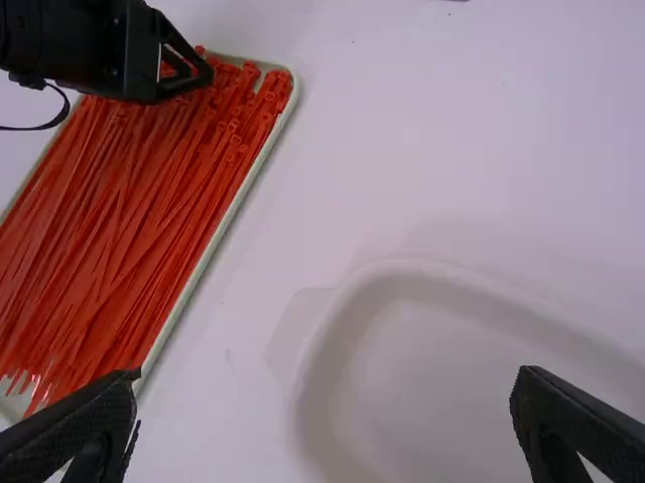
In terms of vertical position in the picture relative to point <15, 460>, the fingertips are further up.
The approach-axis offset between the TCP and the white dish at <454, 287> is 5.0 inches.
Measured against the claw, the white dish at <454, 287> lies right.
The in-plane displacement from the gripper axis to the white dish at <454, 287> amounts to 3.0 inches to the right and 2.0 inches down.
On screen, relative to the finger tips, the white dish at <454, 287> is higher.
